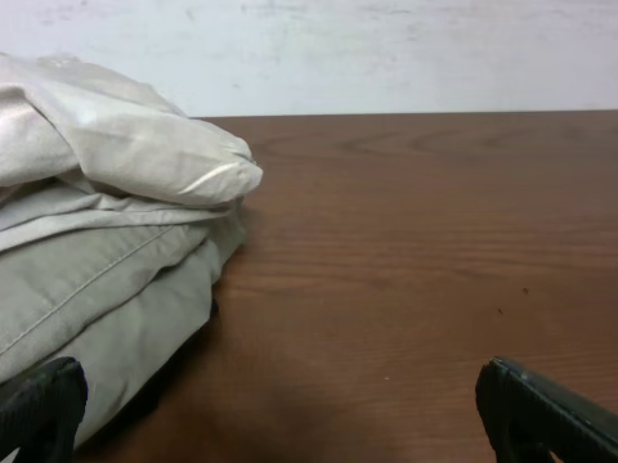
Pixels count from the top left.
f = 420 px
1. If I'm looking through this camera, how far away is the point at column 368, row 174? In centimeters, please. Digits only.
48.9
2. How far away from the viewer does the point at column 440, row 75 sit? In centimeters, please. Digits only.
62.1
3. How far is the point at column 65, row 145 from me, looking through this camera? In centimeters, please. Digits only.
17.1
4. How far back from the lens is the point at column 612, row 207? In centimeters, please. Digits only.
46.7
